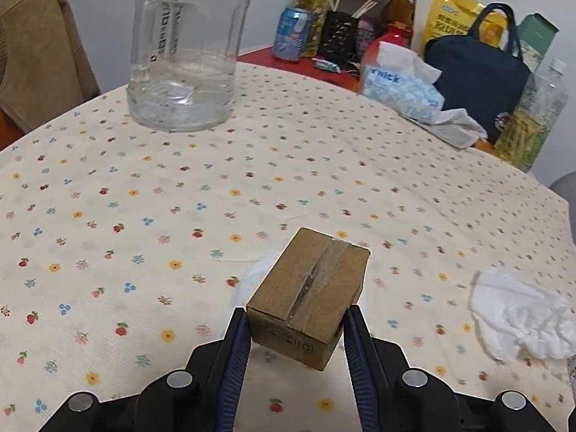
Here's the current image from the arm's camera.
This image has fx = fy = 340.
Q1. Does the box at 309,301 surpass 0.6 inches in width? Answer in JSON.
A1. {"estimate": true}

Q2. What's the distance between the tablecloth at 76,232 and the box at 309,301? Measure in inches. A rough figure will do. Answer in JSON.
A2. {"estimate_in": 7}

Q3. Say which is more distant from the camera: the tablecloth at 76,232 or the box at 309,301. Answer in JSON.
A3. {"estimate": "tablecloth"}

